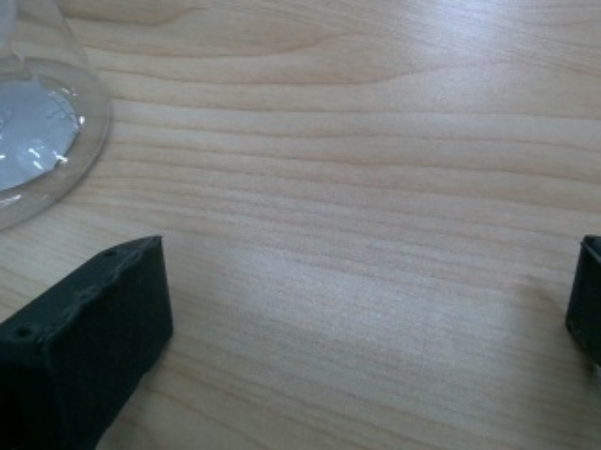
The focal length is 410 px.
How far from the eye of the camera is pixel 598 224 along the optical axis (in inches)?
3.96

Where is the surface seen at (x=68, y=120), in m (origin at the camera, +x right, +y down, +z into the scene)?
(-0.068, -0.031, 0.125)

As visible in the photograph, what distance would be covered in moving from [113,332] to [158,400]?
30 millimetres

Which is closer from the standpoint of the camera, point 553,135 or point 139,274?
point 139,274

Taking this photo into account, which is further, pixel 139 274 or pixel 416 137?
pixel 416 137

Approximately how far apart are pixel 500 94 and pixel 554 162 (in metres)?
0.028

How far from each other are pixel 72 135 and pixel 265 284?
0.073 meters

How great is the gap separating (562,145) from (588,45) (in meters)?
0.047

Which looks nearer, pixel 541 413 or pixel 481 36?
pixel 541 413

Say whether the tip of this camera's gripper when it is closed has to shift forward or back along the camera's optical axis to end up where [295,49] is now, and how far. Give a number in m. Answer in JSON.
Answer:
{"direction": "forward", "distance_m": 0.025}

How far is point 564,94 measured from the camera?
0.396 feet

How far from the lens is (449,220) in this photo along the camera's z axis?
0.104 meters

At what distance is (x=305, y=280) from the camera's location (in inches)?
3.93

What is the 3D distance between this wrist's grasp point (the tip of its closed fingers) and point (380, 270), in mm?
13

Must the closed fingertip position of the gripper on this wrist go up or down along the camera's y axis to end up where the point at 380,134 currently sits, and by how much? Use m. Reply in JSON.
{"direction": "up", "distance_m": 0.033}

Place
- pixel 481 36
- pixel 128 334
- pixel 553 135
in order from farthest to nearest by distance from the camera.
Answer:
pixel 481 36
pixel 553 135
pixel 128 334

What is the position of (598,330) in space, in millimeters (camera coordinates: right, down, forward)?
(55, 20, 71)

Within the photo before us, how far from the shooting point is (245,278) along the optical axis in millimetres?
102

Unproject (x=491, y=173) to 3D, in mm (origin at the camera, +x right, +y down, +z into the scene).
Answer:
(53, -14, 110)

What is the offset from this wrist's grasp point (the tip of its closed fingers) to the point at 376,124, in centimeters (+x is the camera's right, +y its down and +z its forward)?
(0.5, -3.6, 0.9)

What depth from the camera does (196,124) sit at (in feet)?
0.410

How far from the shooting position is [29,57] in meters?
0.121

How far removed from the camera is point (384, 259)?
101 mm

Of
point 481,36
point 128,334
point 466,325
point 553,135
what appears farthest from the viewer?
point 481,36

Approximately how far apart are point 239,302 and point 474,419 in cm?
5.8

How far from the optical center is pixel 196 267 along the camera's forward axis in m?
0.104
